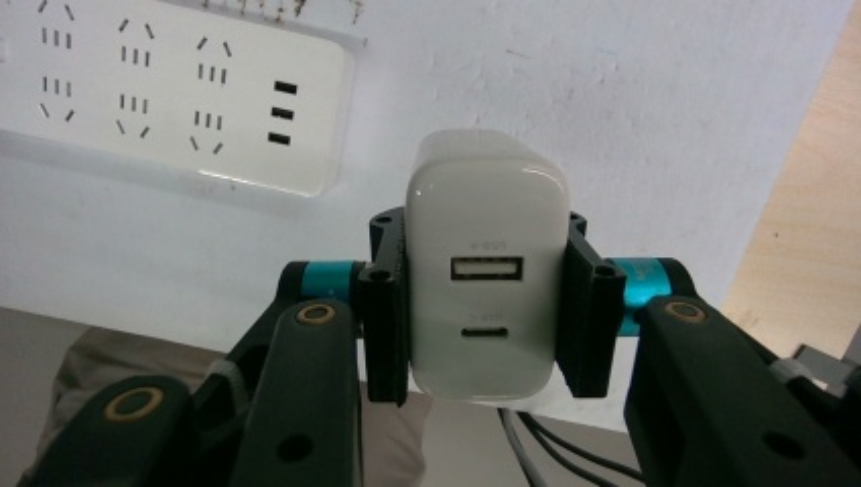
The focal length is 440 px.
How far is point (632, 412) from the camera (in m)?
0.077
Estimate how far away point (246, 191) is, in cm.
28.5
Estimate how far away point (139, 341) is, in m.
0.440
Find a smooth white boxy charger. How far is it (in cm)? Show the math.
Pixel: (488, 212)
Endpoints: (409, 264), (561, 264)
Apparent size = 561 − 409 = 152 px
Physical size ≈ 3.2 cm
Depth = focal length × physical size / apparent size = 440 × 3.2 / 152 = 9.3 cm
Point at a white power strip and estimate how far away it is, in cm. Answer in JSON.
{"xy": [165, 84], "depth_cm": 24.0}
